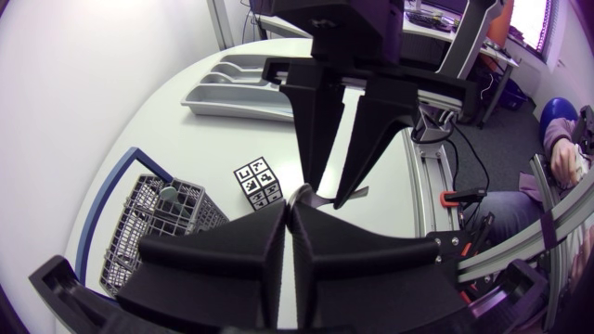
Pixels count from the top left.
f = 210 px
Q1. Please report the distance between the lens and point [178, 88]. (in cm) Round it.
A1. 73 centimetres

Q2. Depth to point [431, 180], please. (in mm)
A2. 382 millimetres

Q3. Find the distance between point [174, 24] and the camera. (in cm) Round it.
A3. 71 centimetres

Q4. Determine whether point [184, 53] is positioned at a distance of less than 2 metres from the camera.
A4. yes

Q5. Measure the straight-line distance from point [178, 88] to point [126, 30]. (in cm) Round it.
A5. 36 centimetres

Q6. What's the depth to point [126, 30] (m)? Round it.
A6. 0.54 metres

